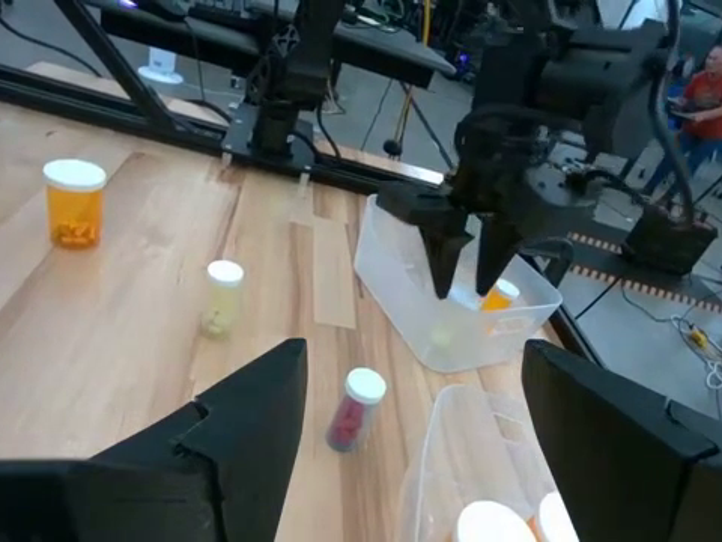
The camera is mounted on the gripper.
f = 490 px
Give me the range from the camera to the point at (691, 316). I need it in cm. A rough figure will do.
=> That's 303 cm.
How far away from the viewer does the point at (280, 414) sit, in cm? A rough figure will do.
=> Around 8 cm.
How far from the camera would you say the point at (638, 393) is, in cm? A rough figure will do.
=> Looks like 7 cm.
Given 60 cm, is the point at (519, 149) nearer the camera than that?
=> Yes
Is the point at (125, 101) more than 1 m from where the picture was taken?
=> No
